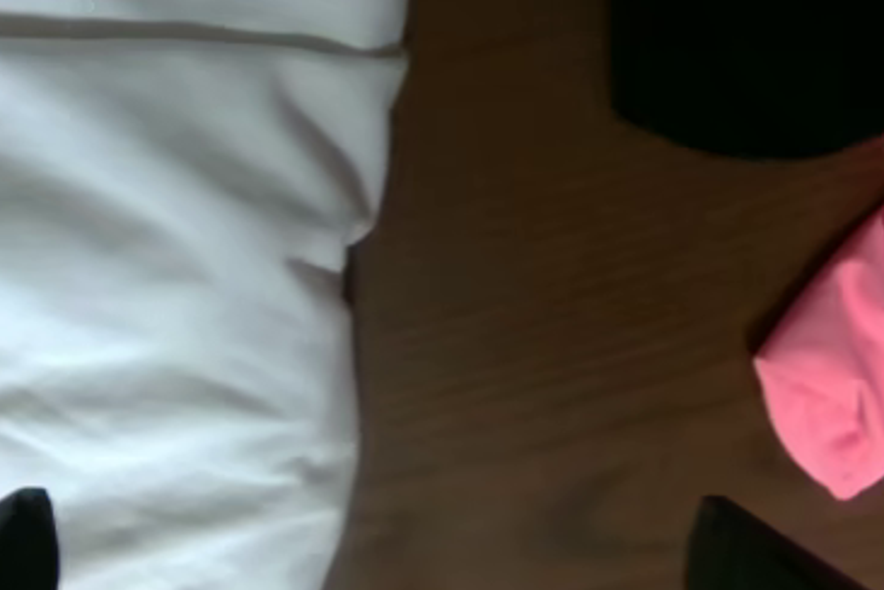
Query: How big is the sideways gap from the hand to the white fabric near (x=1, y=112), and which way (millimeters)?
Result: left by 86
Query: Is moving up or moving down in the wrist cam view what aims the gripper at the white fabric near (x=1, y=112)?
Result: up
